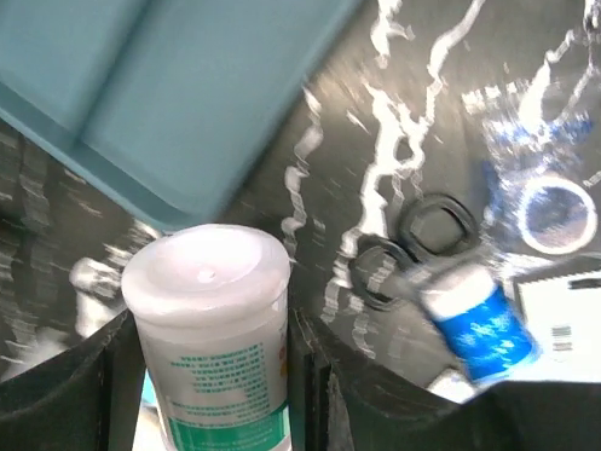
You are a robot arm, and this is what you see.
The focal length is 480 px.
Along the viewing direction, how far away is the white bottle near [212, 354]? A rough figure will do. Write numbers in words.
One hundred eighteen millimetres

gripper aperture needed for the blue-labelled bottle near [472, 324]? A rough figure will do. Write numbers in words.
Thirty millimetres

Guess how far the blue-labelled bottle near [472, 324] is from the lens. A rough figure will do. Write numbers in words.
One hundred ninety millimetres

